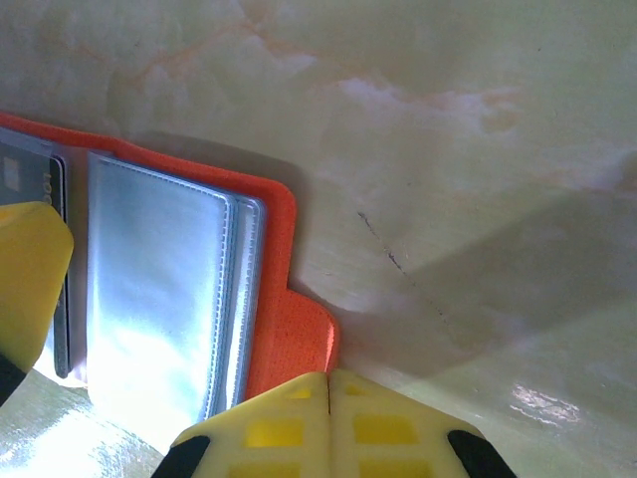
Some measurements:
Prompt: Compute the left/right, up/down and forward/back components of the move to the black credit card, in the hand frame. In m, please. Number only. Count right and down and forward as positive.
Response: (-0.098, -0.039, 0.056)

